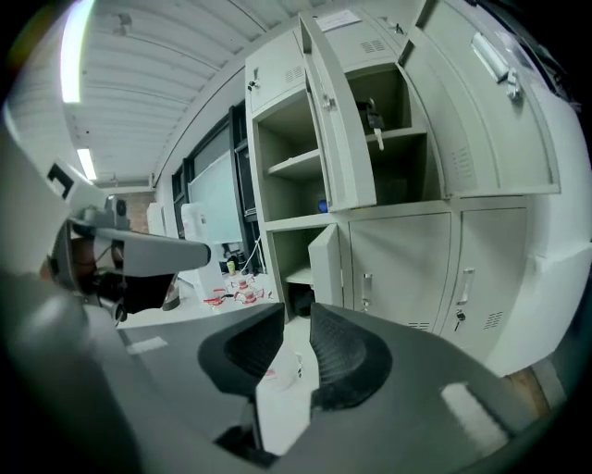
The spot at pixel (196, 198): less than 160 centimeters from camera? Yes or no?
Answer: no
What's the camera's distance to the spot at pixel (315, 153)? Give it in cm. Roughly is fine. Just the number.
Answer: 42
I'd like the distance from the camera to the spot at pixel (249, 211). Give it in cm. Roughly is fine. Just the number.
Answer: 150
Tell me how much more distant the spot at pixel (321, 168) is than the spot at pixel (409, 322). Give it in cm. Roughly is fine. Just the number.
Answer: 26
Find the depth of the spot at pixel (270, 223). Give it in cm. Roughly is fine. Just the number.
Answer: 48
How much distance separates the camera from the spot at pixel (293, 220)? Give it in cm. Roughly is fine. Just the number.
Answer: 44
